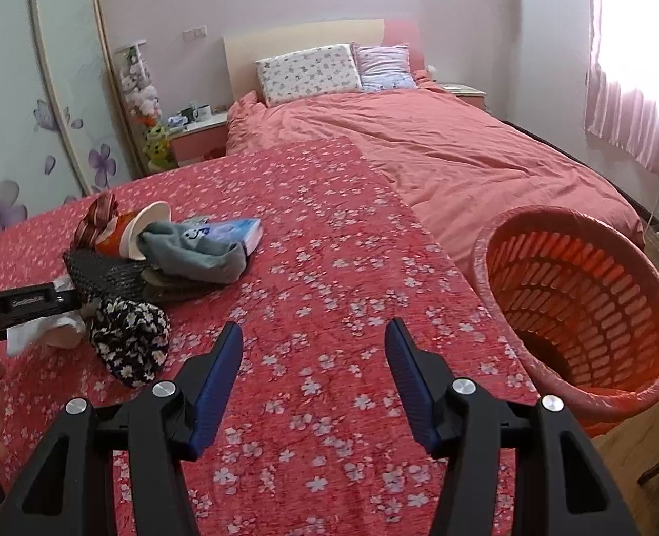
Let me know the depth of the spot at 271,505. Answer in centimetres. 13.4 centimetres or so.
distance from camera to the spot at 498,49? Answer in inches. The spot at 498,49 sits about 82.1 inches away.
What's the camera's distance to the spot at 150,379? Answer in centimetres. 18.6 centimetres, roughly.
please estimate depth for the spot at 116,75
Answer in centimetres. 154.4 centimetres, roughly.
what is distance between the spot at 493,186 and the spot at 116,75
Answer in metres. About 2.378 metres.
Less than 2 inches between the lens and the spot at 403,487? No
